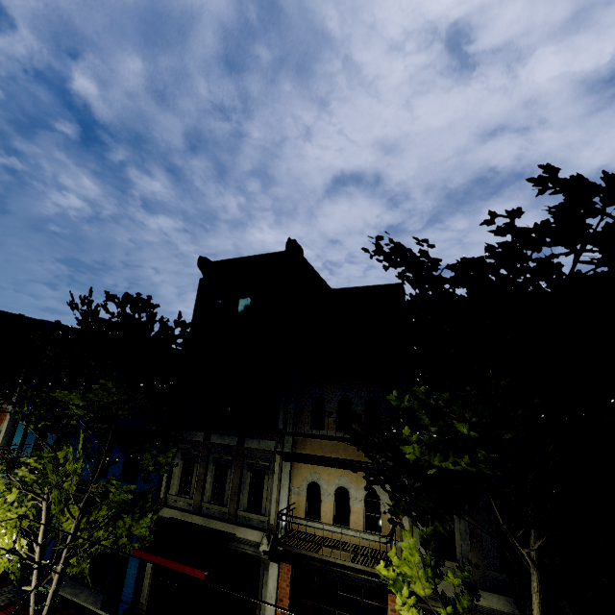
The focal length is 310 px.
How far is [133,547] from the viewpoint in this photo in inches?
365

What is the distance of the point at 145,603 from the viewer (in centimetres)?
1110

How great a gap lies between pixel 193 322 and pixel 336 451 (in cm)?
859

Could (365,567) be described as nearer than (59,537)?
Yes

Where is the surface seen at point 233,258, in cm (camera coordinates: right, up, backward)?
(-342, 226, -1430)

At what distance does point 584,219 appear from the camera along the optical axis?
2457 millimetres

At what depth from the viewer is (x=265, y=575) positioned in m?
9.94

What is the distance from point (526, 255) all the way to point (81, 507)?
1315cm

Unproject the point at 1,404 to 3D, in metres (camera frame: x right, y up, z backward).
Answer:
(-8.86, -2.80, -8.91)

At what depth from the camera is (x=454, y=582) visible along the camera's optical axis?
578 centimetres

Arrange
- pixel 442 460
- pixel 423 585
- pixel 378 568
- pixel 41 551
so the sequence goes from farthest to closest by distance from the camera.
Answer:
pixel 41 551 > pixel 378 568 > pixel 423 585 > pixel 442 460

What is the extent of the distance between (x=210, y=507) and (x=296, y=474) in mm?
3650

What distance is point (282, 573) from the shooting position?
962 centimetres

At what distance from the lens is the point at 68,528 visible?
406 inches

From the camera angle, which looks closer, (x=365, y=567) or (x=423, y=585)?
(x=423, y=585)

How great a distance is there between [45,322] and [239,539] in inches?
646

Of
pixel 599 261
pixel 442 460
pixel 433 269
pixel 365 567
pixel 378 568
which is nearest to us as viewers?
pixel 599 261

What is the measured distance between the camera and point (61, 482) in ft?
28.8

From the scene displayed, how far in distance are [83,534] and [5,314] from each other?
24133 millimetres

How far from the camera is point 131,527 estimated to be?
10.1 meters

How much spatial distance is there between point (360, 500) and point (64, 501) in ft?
29.4

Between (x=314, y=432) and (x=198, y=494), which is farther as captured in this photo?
(x=198, y=494)

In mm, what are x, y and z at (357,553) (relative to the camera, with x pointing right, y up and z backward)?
(1447, -7042, -8820)
